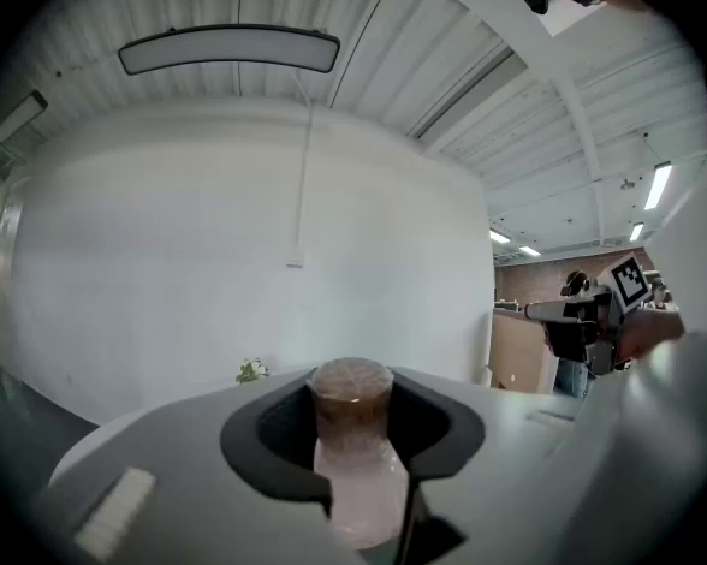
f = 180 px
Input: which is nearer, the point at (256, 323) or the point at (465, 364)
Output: the point at (256, 323)
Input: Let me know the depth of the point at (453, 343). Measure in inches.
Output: 53.9 inches
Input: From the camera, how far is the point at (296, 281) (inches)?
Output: 37.2 inches
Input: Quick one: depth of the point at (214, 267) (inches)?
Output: 31.1 inches
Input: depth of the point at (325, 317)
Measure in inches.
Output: 38.9 inches
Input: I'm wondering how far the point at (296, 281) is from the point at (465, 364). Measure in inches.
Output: 63.5 inches
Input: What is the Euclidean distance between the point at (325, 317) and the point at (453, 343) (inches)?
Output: 43.9 inches
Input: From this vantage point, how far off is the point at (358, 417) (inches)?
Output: 3.1 inches
